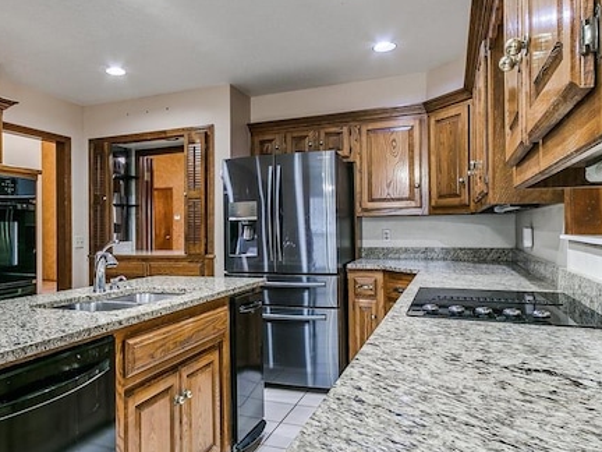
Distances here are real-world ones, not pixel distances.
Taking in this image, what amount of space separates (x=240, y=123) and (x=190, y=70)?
74 centimetres

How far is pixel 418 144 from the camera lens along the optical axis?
156 inches

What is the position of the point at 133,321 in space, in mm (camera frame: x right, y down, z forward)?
(-608, 345, 1663)

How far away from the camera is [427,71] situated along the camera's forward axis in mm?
4076

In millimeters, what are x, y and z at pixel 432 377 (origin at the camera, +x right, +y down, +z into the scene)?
(248, 289, 950)

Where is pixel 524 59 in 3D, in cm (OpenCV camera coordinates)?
(42, -32, 93)

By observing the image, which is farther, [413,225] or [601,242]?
[413,225]

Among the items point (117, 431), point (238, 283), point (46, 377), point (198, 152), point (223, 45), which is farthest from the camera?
point (198, 152)

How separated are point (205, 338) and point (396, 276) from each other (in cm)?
188

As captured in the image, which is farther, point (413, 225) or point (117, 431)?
point (413, 225)

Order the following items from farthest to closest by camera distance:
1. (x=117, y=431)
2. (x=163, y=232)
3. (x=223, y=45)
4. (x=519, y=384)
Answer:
(x=163, y=232), (x=223, y=45), (x=117, y=431), (x=519, y=384)

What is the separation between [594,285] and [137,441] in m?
1.71

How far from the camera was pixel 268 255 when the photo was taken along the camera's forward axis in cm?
380

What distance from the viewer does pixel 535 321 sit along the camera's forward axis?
4.98ft

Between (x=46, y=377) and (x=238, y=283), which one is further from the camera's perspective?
(x=238, y=283)

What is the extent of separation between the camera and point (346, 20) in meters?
2.99

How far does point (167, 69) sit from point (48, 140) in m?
1.53

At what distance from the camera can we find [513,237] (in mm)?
4069

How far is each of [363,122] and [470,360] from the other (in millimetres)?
3235

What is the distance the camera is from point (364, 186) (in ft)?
13.5

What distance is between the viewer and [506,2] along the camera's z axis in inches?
48.6

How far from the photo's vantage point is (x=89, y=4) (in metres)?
2.58

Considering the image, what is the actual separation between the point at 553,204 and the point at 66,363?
7.30 feet
